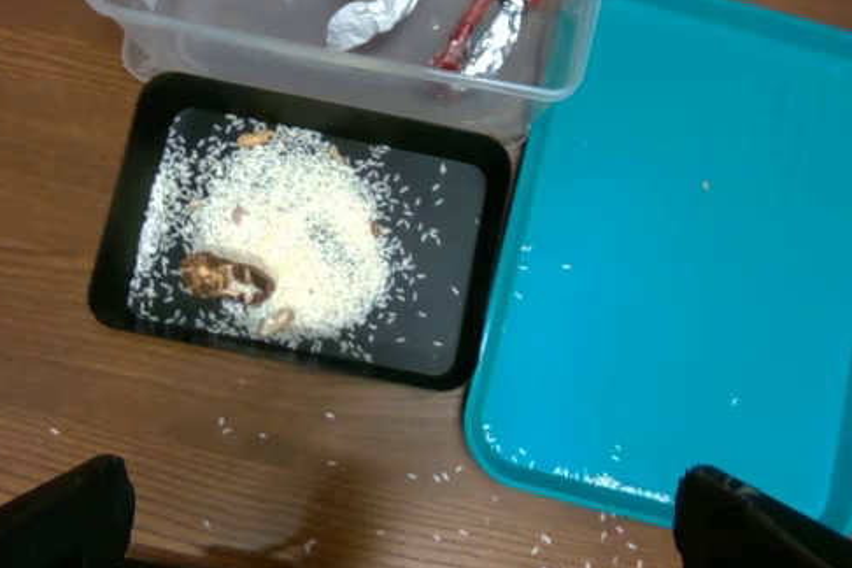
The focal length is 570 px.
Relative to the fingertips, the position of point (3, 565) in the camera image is lower.
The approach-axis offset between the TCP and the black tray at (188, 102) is 37 centimetres.
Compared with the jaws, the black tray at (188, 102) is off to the left.
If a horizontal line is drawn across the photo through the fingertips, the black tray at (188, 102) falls above it.
